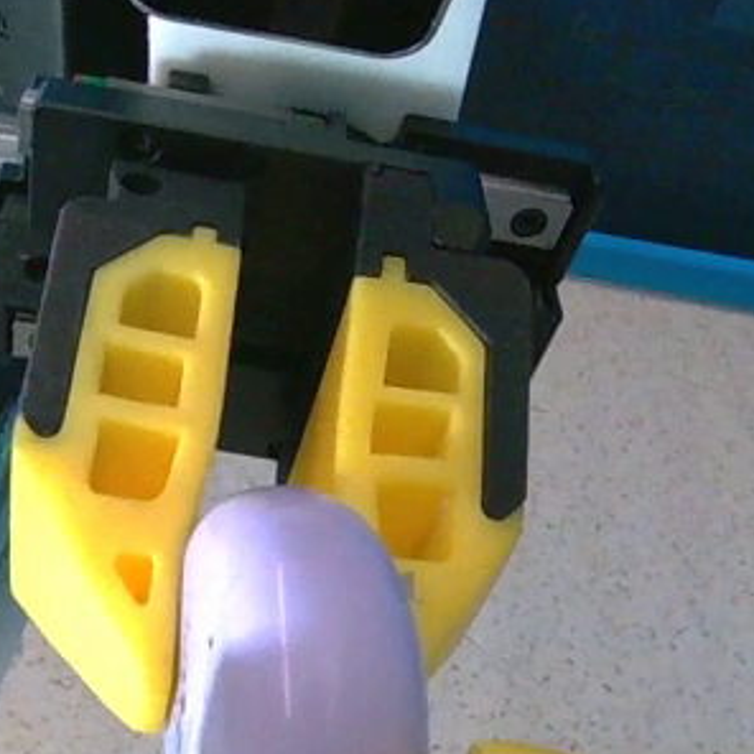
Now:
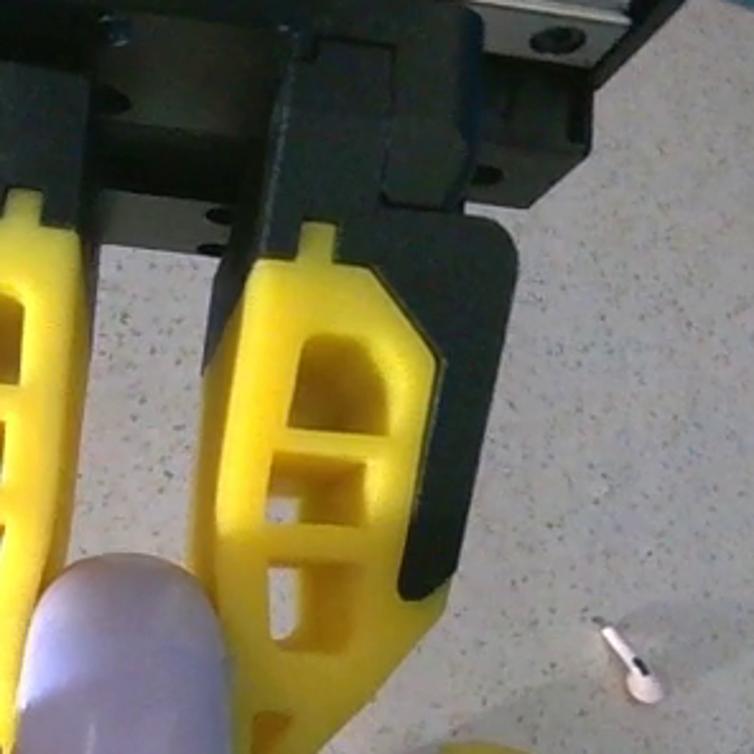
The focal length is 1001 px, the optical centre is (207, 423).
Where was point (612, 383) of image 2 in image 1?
[710, 664]
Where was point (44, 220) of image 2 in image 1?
moved
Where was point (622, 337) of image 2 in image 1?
[715, 620]
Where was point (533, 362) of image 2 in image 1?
[625, 648]
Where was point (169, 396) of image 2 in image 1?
hidden
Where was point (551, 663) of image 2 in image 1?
out of view
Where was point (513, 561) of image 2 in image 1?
out of view
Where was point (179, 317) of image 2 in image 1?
hidden
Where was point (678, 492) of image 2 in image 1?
out of view
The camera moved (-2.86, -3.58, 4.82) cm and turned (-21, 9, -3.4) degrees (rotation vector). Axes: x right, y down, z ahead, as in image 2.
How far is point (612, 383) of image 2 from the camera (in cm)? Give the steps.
Match in image 1: (710, 664)
Lens distortion: small
Corrected for the turn = (710, 664) rotated by (21, -9, 3.4) degrees = (513, 311)
Parallax in x = 513 - 612 = -99 px
Pixels from centre = 513 - 207 = 306 px
Depth = (focal length * move right - pixels from centre * move ahead) / parallax = (1001 * (-2.86) - 306 * 4.82) / (-99) = (-2862.86 - 1474.92) / (-99) = -4337.78 / (-99) = 43.8 cm
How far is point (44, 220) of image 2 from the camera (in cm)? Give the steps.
Match in image 1: it moved, so can't triangulate
Depth: about 9.5 cm
